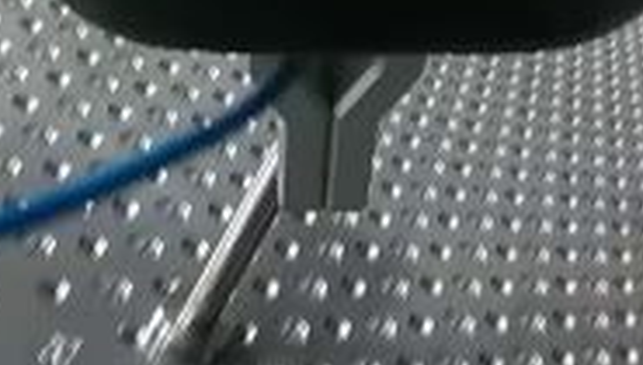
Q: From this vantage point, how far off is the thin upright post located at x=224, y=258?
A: About 22.0 centimeters
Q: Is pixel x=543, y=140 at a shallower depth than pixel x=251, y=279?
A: No
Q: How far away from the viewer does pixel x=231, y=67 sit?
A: About 34.9 centimeters
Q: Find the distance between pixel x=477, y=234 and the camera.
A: About 33.2 centimeters
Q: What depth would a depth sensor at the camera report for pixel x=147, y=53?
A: About 33.0 centimeters
